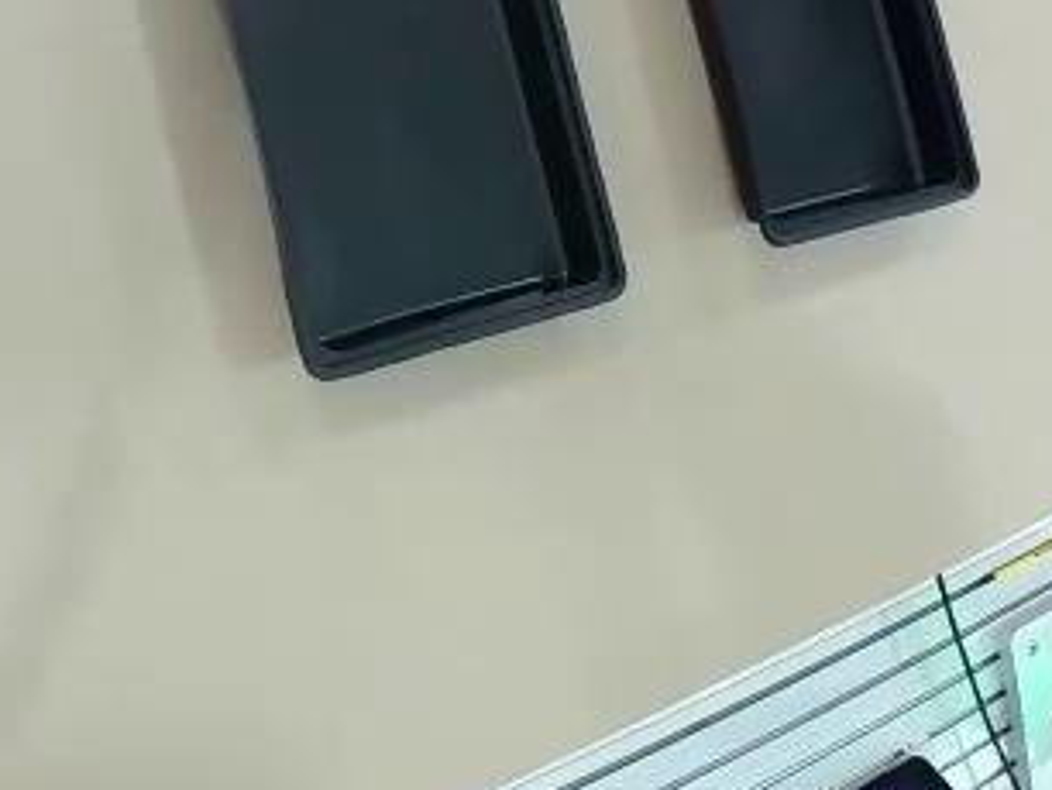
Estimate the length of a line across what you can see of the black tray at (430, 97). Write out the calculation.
Physical span ≈ 12.7 cm
Endpoints: (259, 138), (567, 65)
Apparent span = sqrt((567 - 259)^2 + (138 - 65)^2) = 317 px
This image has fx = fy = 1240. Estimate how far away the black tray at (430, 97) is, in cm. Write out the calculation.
Distance from the camera = focal length * physical span / apparent span = 1240 * 12.7 / 317 = 49.7 cm
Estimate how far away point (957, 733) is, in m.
0.837
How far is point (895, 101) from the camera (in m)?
0.588
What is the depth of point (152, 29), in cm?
43.6
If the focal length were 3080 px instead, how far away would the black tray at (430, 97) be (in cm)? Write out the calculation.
Distance from the camera = focal length * physical span / apparent span = 3080 * 12.7 / 317 = 123.4 cm
